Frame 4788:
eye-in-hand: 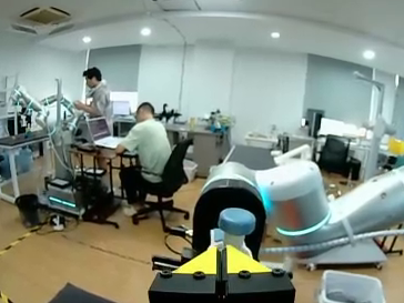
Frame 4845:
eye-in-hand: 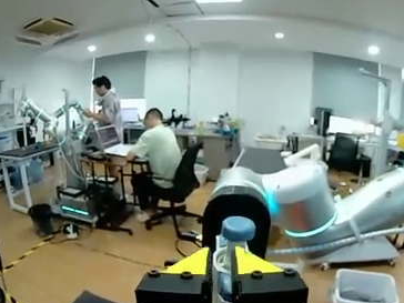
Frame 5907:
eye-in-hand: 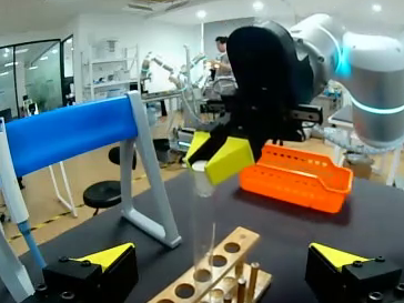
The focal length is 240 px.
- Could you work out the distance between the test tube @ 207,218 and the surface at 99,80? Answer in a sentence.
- The test tube @ 207,218 and the surface at 99,80 are 15.9 ft apart.
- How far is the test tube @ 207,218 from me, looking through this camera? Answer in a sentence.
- From the viewpoint of this photo, the test tube @ 207,218 is 0.7 ft away.
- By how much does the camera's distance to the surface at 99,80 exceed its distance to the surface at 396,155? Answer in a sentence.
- In this image, the surface at 99,80 is behind the surface at 396,155 by roughly 9.7 ft.
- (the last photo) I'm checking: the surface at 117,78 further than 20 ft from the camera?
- no
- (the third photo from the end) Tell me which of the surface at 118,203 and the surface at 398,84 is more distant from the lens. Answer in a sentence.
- Out of the surface at 118,203 and the surface at 398,84, the one further from the camera is the surface at 398,84.
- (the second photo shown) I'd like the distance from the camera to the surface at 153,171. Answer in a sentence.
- The distance from the camera to the surface at 153,171 is 7.2 ft.
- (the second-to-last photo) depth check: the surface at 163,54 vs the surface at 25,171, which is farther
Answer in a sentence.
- Of the surface at 163,54 and the surface at 25,171, the more distant from the viewpoint is the surface at 163,54.
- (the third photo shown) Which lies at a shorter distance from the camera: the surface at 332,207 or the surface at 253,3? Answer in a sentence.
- Checking the surface at 332,207 against the surface at 253,3, the one with less depth is the surface at 332,207.
